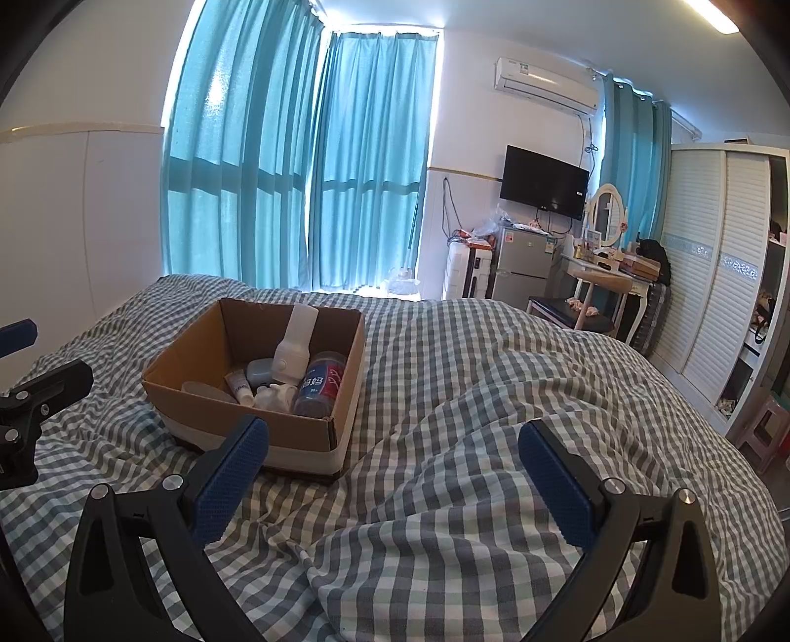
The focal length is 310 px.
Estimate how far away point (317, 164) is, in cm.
213.1
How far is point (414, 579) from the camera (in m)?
0.13
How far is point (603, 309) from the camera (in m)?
2.26
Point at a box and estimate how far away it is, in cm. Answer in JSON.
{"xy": [234, 333], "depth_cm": 41.2}
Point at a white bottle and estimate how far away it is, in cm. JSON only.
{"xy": [292, 355], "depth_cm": 34.9}
